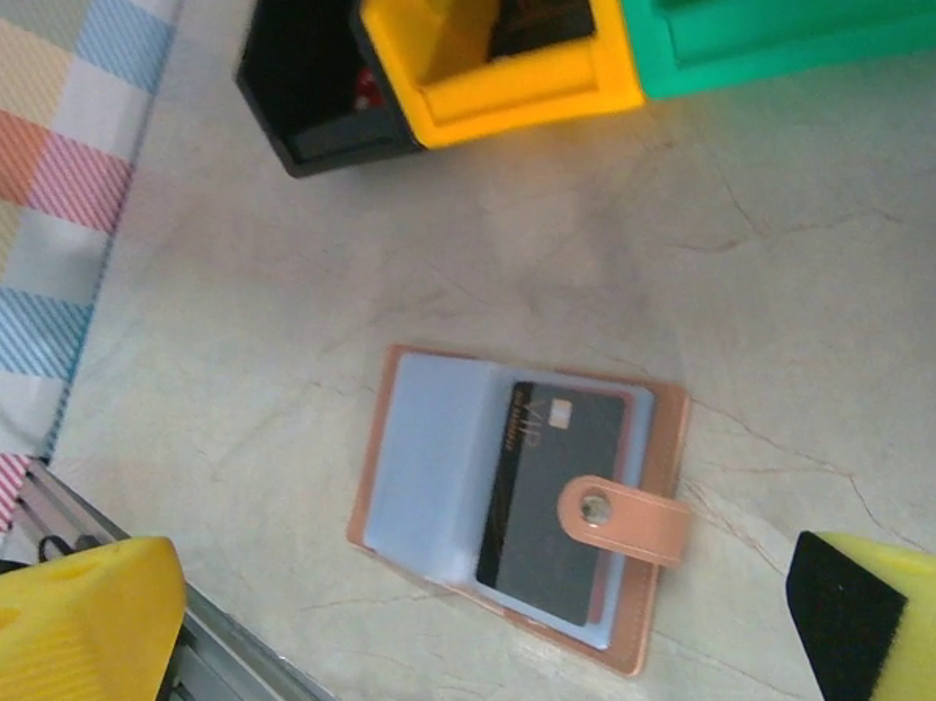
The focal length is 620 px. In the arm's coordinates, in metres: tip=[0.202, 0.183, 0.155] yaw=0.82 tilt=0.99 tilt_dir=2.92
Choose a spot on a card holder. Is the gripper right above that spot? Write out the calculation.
Card holder: pixel (428, 443)
Spot straight below the gripper: (755, 556)
Error right in the image ~ -0.131 m
Error up in the image ~ 0.050 m
Image right, in the arm's axes = (cos(yaw), sin(yaw)) = (cos(0.82), sin(0.82)) = (0.682, 0.731)
Image up, in the arm's axes = (-sin(yaw), cos(yaw)) = (-0.731, 0.682)
Move = error right * image right + error up * image up = -0.131 * (0.682, 0.731) + 0.050 * (-0.731, 0.682) = (-0.126, -0.062) m
New position = tip + move = (0.202, 0.183) + (-0.126, -0.062) = (0.076, 0.121) m
Length of the move = sqrt((-0.126)**2 + (-0.062)**2) = 0.140 m
Lined up (within 0.02 m)? 0.140 >= 0.02, so no
